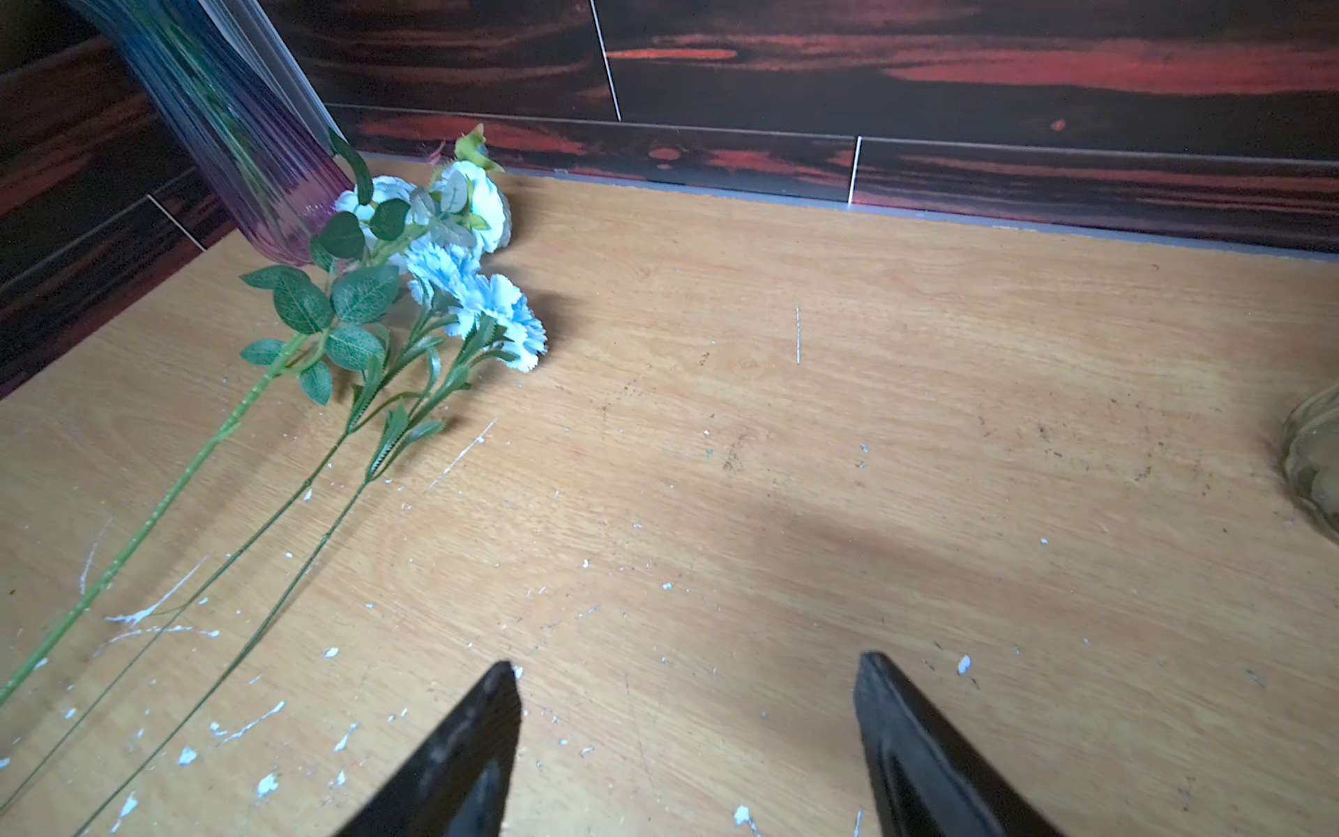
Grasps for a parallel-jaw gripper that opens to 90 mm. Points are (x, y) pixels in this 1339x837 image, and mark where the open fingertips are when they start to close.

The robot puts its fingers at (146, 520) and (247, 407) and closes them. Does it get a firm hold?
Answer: No

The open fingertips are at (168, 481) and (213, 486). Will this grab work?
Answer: Yes

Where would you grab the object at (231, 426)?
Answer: [[148, 534], [255, 417]]

